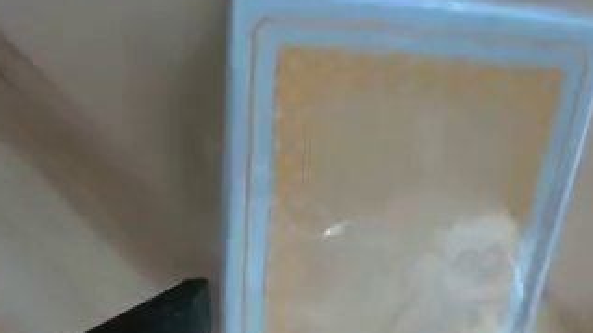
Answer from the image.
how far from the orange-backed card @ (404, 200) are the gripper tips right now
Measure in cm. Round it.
The orange-backed card @ (404, 200) is 2 cm away.
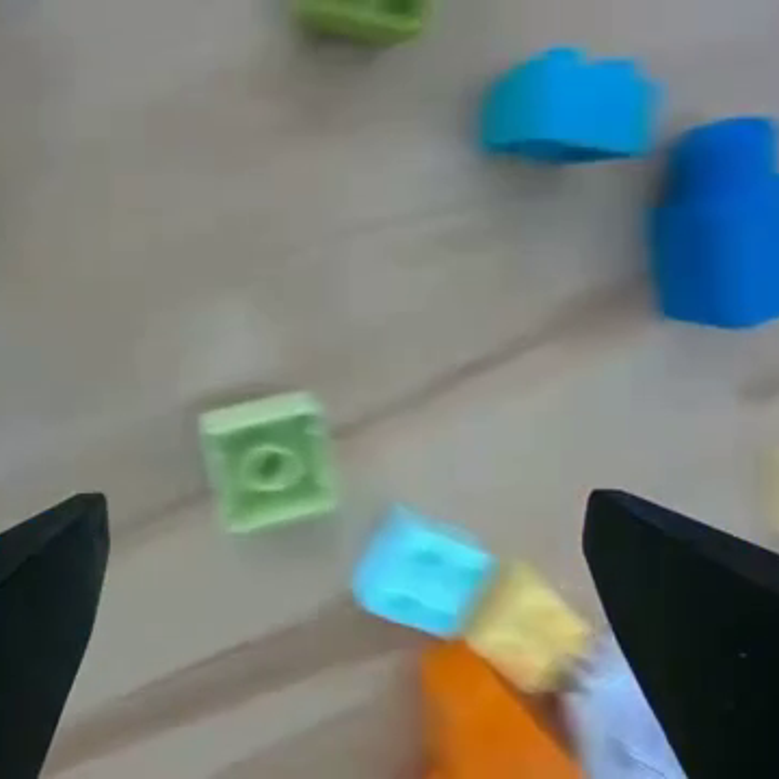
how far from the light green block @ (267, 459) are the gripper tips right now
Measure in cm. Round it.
The light green block @ (267, 459) is 9 cm away.
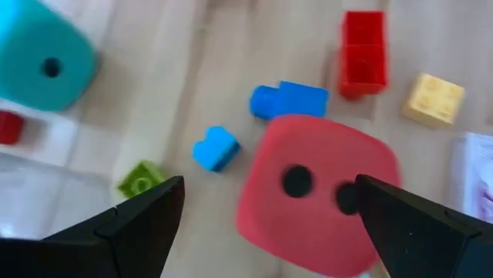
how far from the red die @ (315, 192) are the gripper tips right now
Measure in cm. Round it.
The red die @ (315, 192) is 3 cm away.
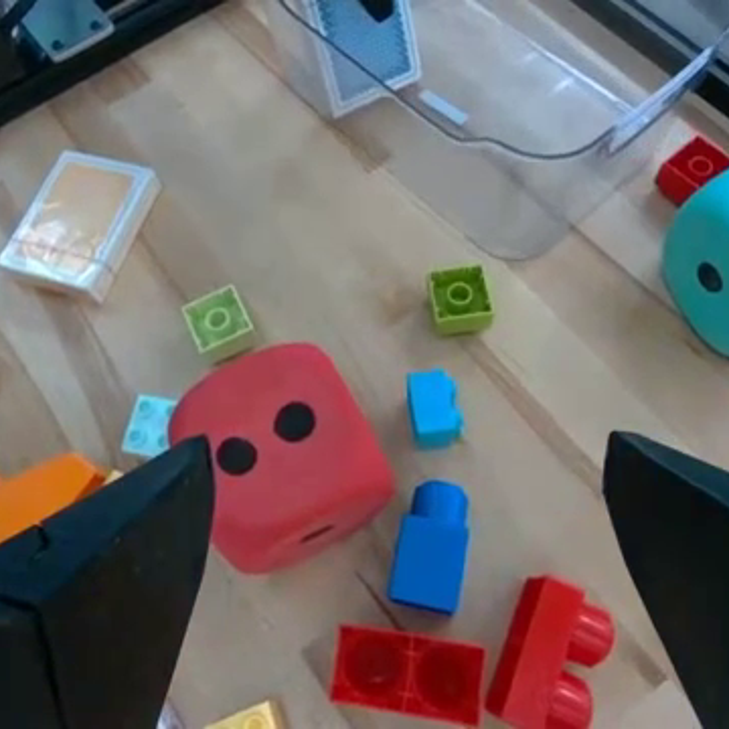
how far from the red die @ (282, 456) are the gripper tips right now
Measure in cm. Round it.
The red die @ (282, 456) is 17 cm away.
